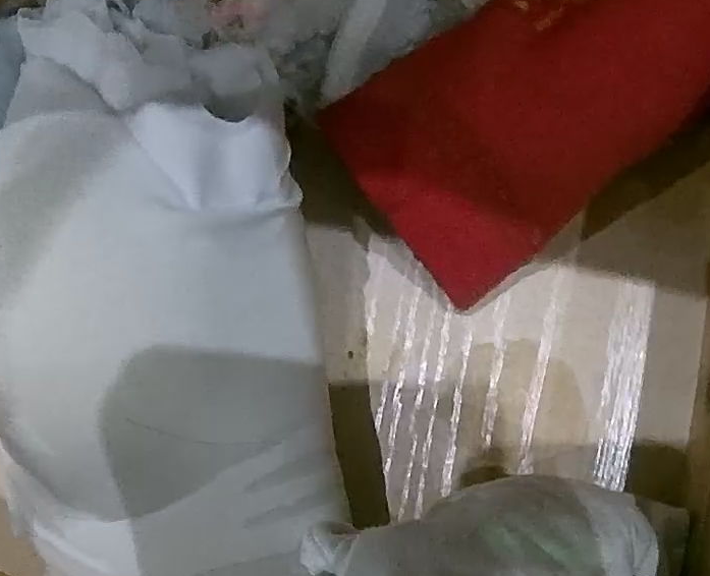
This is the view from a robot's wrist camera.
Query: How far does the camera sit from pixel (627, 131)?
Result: 14.3 centimeters
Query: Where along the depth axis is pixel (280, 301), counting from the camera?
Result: 14.1 centimeters
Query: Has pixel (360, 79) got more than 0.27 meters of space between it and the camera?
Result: no
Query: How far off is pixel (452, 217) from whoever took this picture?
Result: 15.7 centimeters
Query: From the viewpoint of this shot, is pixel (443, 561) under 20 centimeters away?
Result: yes
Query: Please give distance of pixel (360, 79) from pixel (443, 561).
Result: 12.9 centimeters
